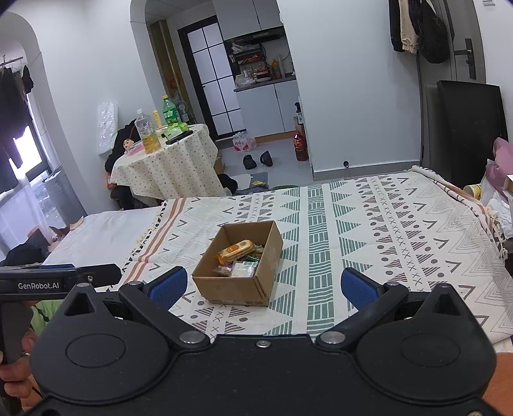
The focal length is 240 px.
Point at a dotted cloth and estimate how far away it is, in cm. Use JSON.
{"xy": [180, 169], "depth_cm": 111.7}
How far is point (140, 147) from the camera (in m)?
1.192
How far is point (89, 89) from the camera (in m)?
1.401
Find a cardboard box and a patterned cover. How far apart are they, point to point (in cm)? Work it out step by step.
Cardboard box: pixel (220, 289), depth: about 48.3 cm
Patterned cover: pixel (399, 227), depth: about 58.6 cm
Offset in the image plane: about 48.7 cm
Depth offset = 58.6 - 48.3 = 10.3 cm
Distance = sqrt(offset in the image plane^2 + depth offset^2) = sqrt(48.7^2 + 10.3^2) = 49.8 cm
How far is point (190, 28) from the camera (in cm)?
261.4
